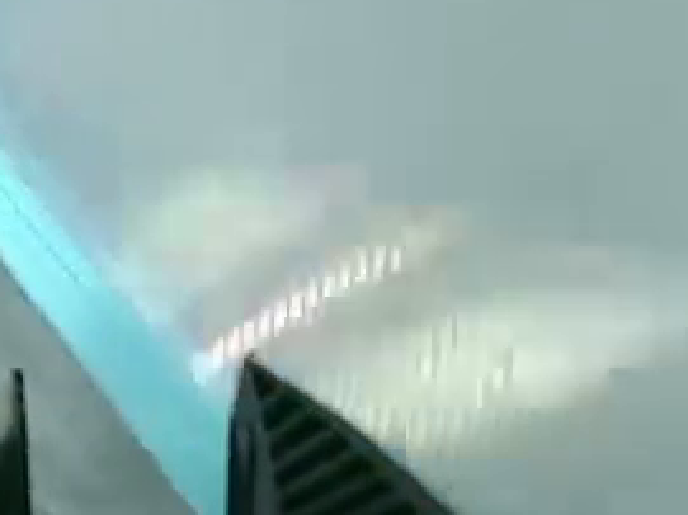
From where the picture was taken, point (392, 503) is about 4 inches away.
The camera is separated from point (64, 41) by 8 inches.
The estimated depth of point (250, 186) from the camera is 7 inches.
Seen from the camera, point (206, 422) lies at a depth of 7 inches.
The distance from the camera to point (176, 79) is 7 inches.
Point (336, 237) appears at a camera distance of 7 inches.
